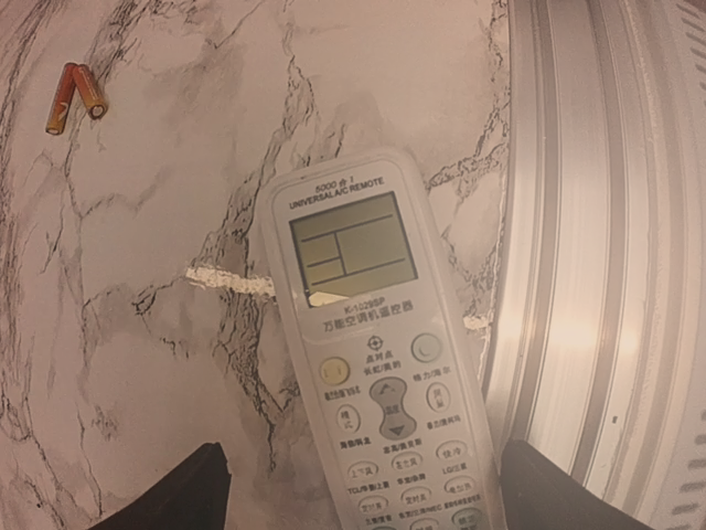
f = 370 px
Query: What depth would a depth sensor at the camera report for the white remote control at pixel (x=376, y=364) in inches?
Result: 4.3
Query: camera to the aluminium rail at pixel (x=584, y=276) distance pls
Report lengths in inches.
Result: 4.4
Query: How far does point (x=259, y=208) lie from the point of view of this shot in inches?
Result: 5.0
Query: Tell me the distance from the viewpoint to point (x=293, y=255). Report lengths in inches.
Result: 4.7
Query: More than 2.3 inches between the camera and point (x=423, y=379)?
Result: Yes.
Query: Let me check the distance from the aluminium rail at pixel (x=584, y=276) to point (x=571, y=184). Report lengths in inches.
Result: 1.3
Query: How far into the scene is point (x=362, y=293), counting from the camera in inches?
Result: 4.5
